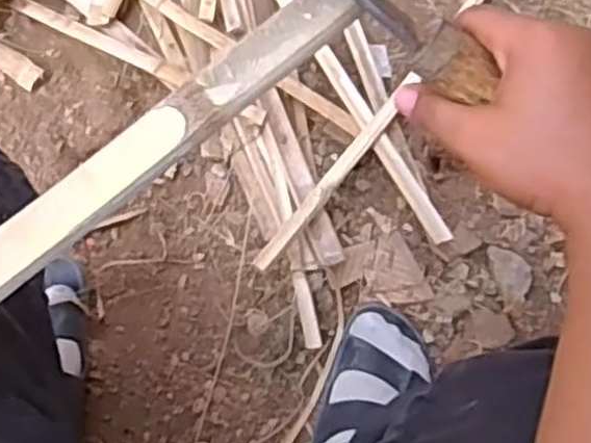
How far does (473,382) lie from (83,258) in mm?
530

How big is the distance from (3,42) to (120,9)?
143 millimetres

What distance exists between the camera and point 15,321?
438 millimetres

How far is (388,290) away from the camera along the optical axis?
2.780 ft

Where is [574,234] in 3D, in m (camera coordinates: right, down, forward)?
(0.119, 0.004, 0.339)

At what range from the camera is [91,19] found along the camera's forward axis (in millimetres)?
903

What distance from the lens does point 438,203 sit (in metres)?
0.908

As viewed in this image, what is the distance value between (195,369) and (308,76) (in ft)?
1.210

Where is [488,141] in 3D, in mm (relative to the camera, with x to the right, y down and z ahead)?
(90, -38, 366)

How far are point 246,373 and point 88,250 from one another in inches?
8.45

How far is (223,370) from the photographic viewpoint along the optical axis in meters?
0.809

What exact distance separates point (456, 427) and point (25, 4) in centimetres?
71.9

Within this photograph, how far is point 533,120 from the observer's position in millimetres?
352

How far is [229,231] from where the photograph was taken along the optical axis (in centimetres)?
85.9

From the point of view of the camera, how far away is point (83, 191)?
378 mm

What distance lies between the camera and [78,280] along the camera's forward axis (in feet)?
2.602

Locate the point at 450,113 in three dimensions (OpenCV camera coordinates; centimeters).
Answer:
(7.5, -5.4, 38.2)
